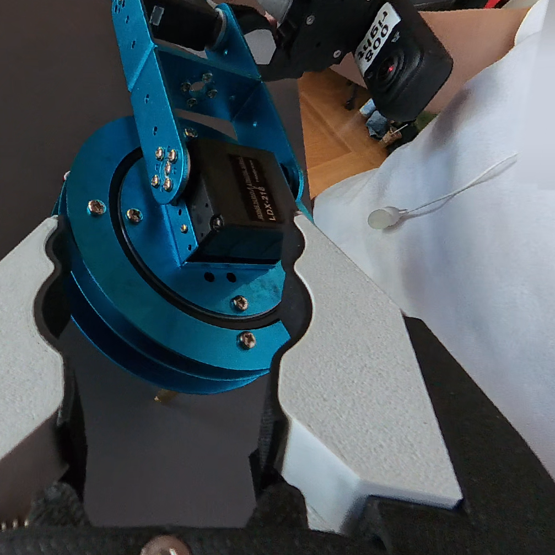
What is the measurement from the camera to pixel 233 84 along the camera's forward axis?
7.67 inches

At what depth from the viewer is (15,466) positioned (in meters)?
0.06

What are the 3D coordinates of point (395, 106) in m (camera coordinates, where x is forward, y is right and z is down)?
(0.286, 0.066, -0.104)

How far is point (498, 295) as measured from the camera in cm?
30.6

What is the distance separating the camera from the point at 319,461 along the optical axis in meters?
0.07

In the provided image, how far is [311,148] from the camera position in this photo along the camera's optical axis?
2656mm

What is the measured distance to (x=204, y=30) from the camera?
0.689ft

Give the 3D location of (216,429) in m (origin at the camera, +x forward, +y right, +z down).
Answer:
(0.220, -0.033, 0.074)

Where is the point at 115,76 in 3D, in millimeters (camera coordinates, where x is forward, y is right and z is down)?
(299, -120, -147)

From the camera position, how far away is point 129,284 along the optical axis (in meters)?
0.14

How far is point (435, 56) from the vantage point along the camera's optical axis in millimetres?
266

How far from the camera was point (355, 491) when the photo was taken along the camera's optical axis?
0.07m
